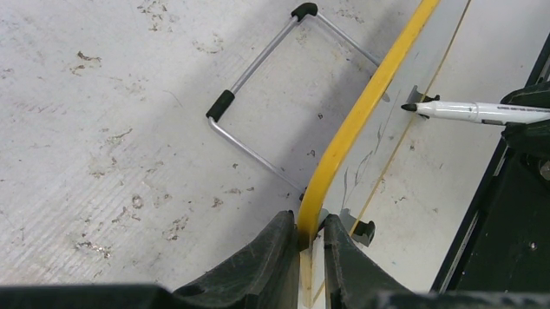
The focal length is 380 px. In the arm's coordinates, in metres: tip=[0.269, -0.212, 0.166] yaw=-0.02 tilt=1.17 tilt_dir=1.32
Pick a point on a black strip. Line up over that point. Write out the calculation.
Black strip: pixel (223, 101)
Going straight down, the gripper lands at: (220, 241)
Offset right in the picture ≈ -0.007 m
Offset up in the picture ≈ 0.108 m
Picture right, in the arm's axes = (cos(yaw), sin(yaw)) = (cos(-0.02), sin(-0.02)) = (1.000, -0.020)
Picture up, in the arm's axes = (-sin(yaw), cos(yaw)) = (0.020, 1.000)
Move = offset right × picture right + offset up × picture up = -0.007 × (1.000, -0.020) + 0.108 × (0.020, 1.000) = (-0.005, 0.108) m
Goal = tip + move = (0.269, -0.212) + (-0.005, 0.108) = (0.264, -0.104) m
Length of the move = √((-0.005)² + 0.108²) = 0.108 m
Lined up to begin with (within 0.02 m)? 0.108 ≥ 0.02, so no
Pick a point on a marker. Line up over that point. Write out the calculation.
Marker: pixel (486, 113)
Going straight down, the gripper lands at: (220, 241)
Offset right in the picture ≈ 0.079 m
Offset up in the picture ≈ 0.053 m
Picture right, in the arm's axes = (cos(yaw), sin(yaw)) = (cos(-0.02), sin(-0.02)) = (1.000, -0.020)
Picture up, in the arm's axes = (-sin(yaw), cos(yaw)) = (0.020, 1.000)
Move = offset right × picture right + offset up × picture up = 0.079 × (1.000, -0.020) + 0.053 × (0.020, 1.000) = (0.080, 0.051) m
Goal = tip + move = (0.269, -0.212) + (0.080, 0.051) = (0.349, -0.161) m
Length of the move = √(0.080² + 0.051²) = 0.095 m
Lined up to begin with (within 0.02 m)? 0.095 ≥ 0.02, so no
